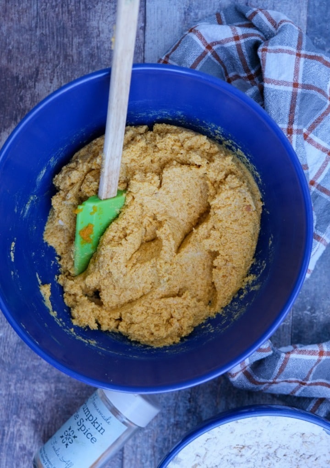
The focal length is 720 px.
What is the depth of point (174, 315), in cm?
52.7
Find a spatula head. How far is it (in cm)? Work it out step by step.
Position in the image: (93, 225)
Opposite edges: (74, 273), (118, 190)
Size in the image = √((118 − 74)² + (273 − 190)²) = 94 px
Actual size ≈ 6.8 cm
Depth = focal length × actual size / size in the image = 720 × 6.8 / 94 = 52.1 cm
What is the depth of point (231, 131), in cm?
51.9
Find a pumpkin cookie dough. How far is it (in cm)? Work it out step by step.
Position in the image: (158, 234)
Opposite edges: (102, 328), (215, 143)
Size in the image = √((215 − 102)² + (328 − 143)²) = 217 px
Actual size ≈ 15.8 cm
Depth = focal length × actual size / size in the image = 720 × 15.8 / 217 = 52.4 cm
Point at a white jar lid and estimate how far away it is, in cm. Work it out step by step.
Position in the image: (134, 406)
Opposite edges: (102, 389), (155, 415)
Size in the image = √((155 − 102)² + (415 − 389)²) = 59 px
Actual size ≈ 4.5 cm
Depth = focal length × actual size / size in the image = 720 × 4.5 / 59 = 54.9 cm
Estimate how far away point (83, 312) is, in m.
0.53
